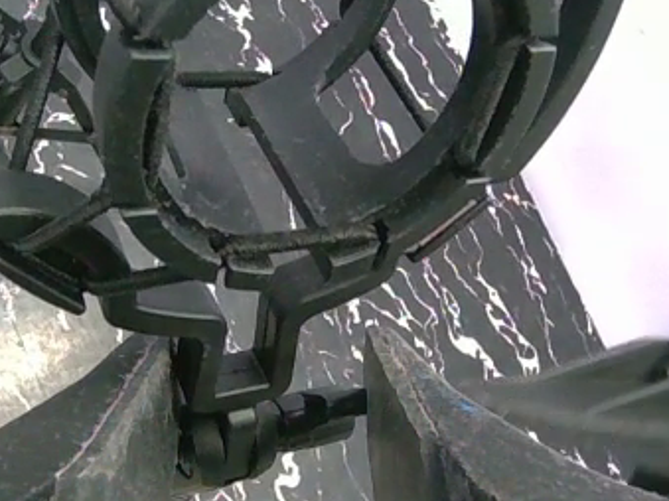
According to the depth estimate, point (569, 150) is 758 mm from the camera.
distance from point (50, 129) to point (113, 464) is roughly 402 mm
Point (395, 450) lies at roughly 86 mm from the camera.
